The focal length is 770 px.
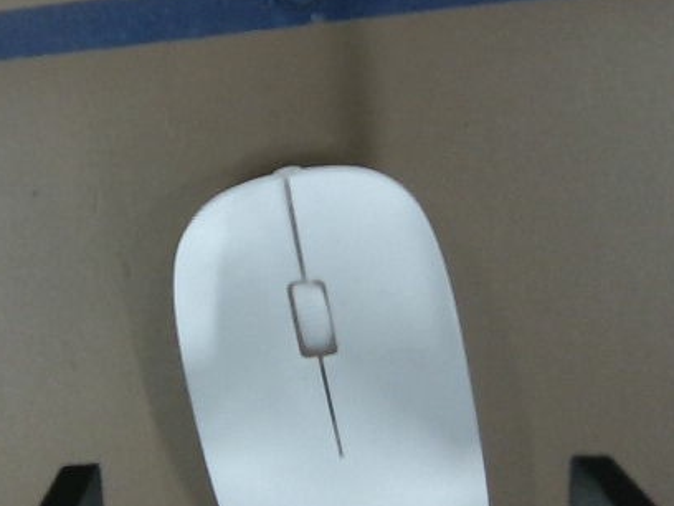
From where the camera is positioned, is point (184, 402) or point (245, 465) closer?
point (245, 465)

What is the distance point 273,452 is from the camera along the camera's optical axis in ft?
0.53

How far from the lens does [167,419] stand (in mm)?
186

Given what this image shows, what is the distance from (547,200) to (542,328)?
0.101 ft

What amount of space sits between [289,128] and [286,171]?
11 mm

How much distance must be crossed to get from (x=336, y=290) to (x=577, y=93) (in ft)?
0.21

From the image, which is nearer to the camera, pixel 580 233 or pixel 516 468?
pixel 580 233

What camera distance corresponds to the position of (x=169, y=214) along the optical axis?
0.17 m

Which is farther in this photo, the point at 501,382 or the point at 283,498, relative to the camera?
the point at 501,382

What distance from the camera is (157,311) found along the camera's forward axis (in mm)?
176

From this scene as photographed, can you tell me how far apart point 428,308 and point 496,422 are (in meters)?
0.05

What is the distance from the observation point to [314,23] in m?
0.15

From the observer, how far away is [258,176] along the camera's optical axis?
165 mm

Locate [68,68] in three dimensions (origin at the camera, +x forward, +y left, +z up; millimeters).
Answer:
(154, 56, 38)

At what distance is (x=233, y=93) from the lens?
0.518ft

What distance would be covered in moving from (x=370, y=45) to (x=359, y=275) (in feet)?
0.15

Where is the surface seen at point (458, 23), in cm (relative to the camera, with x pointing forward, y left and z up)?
(15.6, -2.5, 4.7)

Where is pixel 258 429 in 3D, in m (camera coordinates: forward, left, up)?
(0.159, 0.016, -0.036)

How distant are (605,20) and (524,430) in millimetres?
96

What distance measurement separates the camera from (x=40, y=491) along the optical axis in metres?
0.19

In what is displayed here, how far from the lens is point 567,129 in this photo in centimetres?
16.5
